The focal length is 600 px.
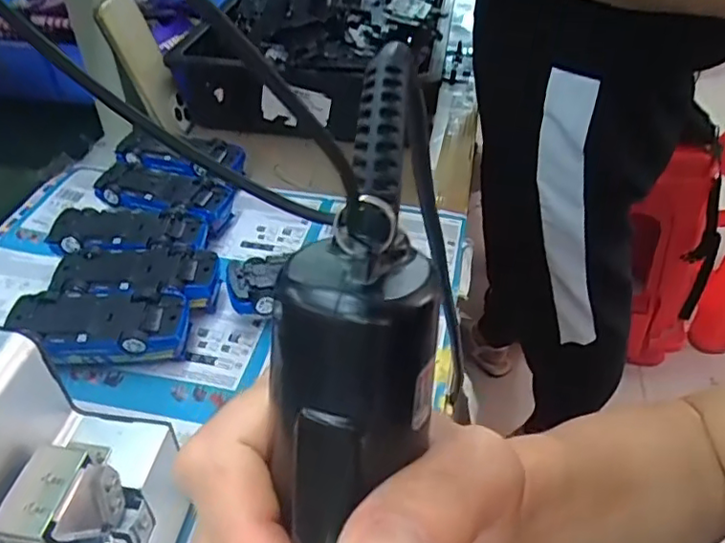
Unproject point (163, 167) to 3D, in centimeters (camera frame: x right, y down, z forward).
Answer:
(-20.8, -10.8, 63.0)

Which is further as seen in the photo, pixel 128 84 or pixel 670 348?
pixel 670 348

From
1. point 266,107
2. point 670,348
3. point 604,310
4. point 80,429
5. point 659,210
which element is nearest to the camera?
point 80,429

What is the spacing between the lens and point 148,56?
69.3cm

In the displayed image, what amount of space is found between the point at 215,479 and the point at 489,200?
3.899ft

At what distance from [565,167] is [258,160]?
1.262 ft

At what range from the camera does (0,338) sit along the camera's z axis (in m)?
0.292

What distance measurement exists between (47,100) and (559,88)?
2.202 ft

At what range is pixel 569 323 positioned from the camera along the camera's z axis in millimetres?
874

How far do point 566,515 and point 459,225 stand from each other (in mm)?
388

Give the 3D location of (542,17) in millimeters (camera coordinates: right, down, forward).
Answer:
(141, -198, 471)

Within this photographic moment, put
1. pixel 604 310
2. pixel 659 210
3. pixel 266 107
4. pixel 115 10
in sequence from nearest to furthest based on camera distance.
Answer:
pixel 115 10
pixel 266 107
pixel 604 310
pixel 659 210

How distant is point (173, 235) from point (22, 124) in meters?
0.459

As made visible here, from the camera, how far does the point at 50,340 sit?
43.8cm

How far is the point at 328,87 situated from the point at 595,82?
0.291 m

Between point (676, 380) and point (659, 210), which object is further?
point (676, 380)

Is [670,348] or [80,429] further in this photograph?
[670,348]

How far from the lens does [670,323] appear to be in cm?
137.2

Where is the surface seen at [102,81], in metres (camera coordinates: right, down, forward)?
(-0.305, -0.223, 0.710)

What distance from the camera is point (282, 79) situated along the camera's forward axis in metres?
0.704

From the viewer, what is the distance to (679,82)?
606 mm

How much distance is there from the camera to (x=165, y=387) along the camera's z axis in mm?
454

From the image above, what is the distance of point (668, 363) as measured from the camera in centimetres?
142.0
